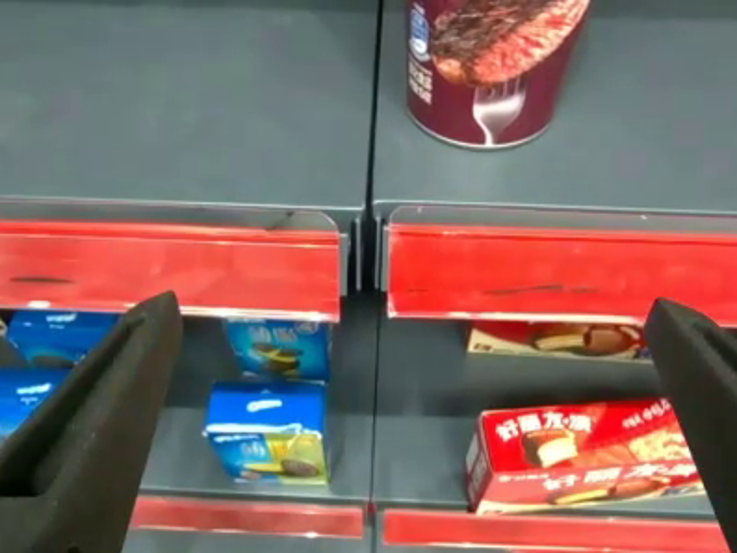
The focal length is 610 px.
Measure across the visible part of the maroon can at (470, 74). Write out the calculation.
Physical span ≈ 5.8 cm
Endpoints: (409, 74), (563, 74)
Span in pixels = 563 − 409 = 154 px
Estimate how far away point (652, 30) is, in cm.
28.2
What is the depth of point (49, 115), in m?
0.291
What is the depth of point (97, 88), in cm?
30.2
